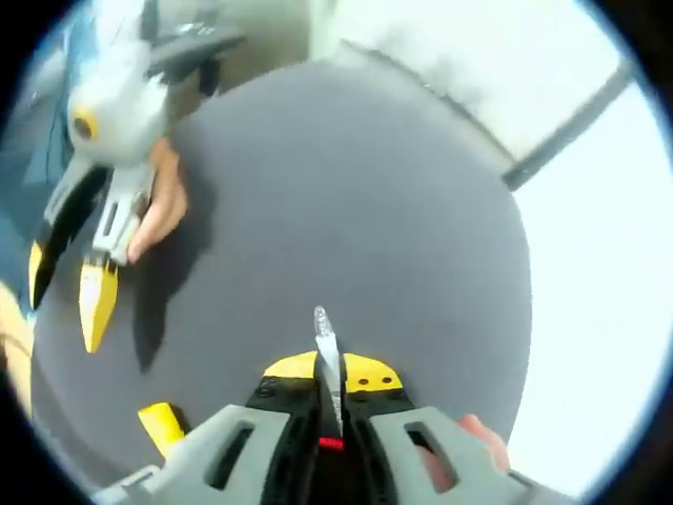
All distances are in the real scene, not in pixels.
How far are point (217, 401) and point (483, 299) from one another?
332 millimetres

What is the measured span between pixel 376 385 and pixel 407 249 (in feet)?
0.614

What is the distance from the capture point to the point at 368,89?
400 millimetres

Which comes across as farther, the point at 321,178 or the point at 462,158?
the point at 462,158

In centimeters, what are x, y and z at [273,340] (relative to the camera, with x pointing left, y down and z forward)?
(4.6, 6.9, 16.0)

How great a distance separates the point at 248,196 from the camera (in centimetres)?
20.2

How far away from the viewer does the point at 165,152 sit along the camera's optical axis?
127 mm

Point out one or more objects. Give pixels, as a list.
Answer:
- glue stick (159, 427)
- pen (326, 345)

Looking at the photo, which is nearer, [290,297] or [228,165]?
[290,297]

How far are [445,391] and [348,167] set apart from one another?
0.289 m

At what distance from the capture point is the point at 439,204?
0.300 m

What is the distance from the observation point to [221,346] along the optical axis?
144mm

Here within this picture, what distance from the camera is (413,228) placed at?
0.260 m

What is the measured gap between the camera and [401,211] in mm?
263

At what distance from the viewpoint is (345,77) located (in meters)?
0.399

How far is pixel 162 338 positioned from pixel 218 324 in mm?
52

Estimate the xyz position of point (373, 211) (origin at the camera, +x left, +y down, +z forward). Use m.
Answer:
(-0.046, -0.045, 0.247)

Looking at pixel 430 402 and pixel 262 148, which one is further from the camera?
pixel 262 148
